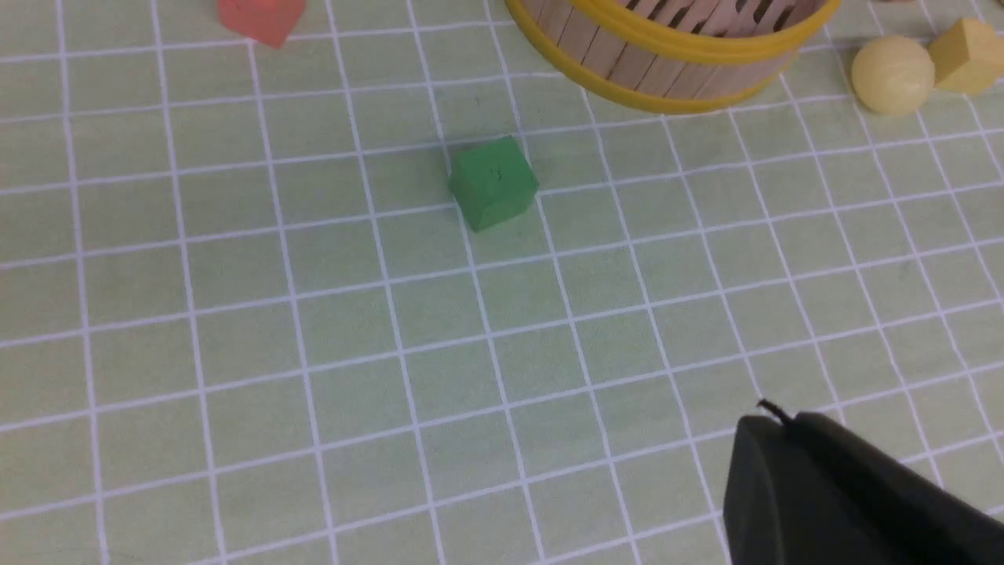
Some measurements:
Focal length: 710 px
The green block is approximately 1.7 inches in width.
